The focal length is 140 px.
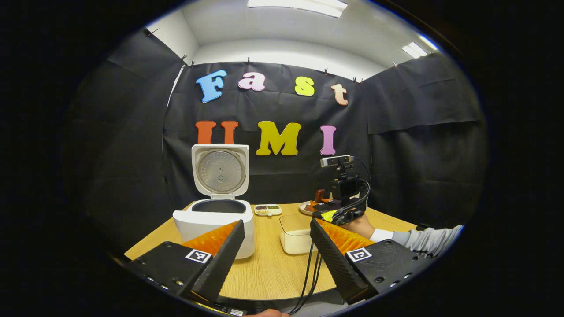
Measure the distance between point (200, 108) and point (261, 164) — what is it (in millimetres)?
663

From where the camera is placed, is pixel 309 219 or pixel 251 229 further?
pixel 309 219

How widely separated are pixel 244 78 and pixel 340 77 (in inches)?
35.08

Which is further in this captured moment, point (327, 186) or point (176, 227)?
point (327, 186)

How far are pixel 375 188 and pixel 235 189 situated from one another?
1132 millimetres

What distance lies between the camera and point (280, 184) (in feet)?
3.444

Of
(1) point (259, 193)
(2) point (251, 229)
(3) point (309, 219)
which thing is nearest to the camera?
(2) point (251, 229)

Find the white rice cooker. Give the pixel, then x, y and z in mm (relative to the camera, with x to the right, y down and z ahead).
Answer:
(211,223), at (-152, 152, 252)

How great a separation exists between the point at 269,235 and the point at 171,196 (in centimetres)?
81.4

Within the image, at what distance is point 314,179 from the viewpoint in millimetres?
1109

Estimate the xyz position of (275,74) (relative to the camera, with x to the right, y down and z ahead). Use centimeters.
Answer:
(-5.2, -81.4, 94.8)

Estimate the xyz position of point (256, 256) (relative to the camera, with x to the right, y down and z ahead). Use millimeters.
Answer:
(-76, 325, 330)

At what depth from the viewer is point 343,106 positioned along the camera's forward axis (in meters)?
1.072

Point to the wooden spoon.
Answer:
[319,195]

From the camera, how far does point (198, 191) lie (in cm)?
85.3

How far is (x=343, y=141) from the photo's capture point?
3.643ft

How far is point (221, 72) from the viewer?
0.848 metres

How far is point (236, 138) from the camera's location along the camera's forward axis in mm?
935

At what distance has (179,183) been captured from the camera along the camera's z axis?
796 mm
